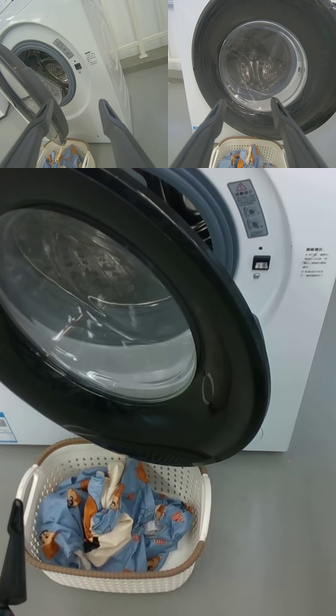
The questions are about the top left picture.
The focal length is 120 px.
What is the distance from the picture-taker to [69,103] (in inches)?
20.82

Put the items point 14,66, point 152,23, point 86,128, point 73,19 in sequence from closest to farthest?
1. point 14,66
2. point 73,19
3. point 86,128
4. point 152,23

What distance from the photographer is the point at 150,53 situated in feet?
3.663

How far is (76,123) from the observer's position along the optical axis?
56.0 centimetres

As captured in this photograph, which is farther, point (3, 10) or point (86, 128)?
point (86, 128)

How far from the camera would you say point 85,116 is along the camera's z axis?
0.517 metres

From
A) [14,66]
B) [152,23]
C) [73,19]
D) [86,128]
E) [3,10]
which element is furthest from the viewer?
[152,23]

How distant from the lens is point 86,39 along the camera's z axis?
0.339 meters

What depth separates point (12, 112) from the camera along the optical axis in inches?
60.93

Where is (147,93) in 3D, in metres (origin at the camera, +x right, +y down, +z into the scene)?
(0.423, 0.063, 0.810)

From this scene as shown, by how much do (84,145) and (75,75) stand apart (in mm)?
320

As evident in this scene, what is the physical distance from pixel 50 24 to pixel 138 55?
3.390 ft

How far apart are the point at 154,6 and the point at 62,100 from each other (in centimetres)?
101.5

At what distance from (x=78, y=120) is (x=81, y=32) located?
38.8 cm

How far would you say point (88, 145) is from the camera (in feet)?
1.584

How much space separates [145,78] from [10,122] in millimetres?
1523

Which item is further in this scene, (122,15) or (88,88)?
(122,15)

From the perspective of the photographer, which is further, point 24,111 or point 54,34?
point 24,111

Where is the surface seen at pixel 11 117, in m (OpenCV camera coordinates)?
(-0.956, 0.446, 1.427)

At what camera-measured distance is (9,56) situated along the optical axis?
9.02 inches

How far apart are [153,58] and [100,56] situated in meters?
0.878

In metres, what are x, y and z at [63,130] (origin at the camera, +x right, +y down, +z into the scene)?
(-0.050, 0.117, 0.285)

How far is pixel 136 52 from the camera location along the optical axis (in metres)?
1.139
